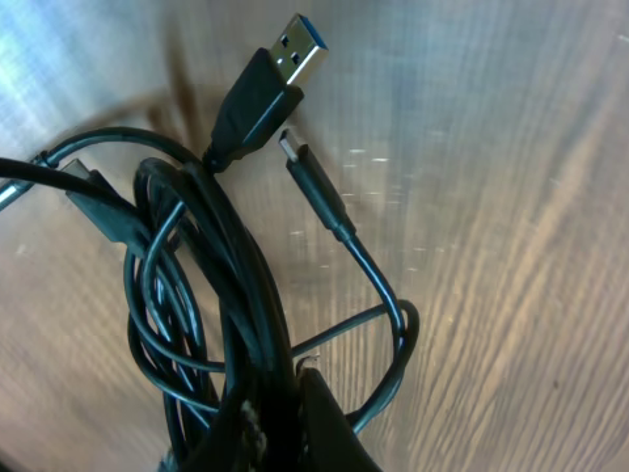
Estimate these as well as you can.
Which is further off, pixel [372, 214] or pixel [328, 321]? Pixel [328, 321] is more distant.
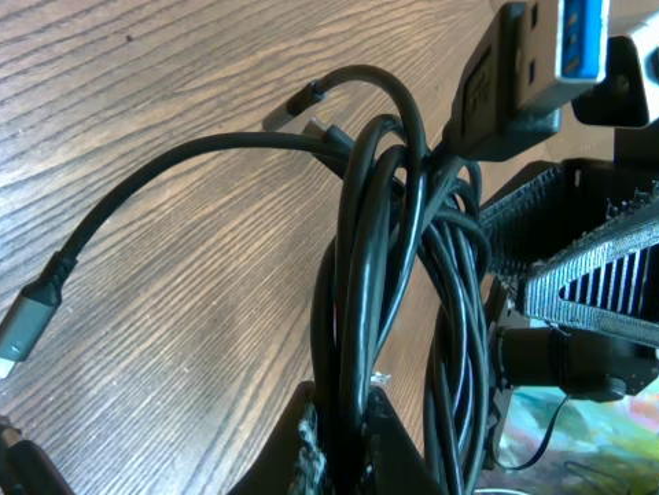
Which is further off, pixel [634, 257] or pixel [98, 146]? Pixel [98, 146] is more distant.
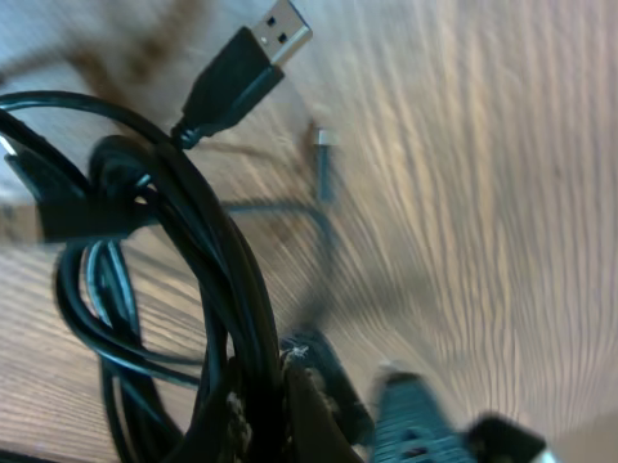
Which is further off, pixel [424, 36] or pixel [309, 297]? Pixel [309, 297] is more distant.
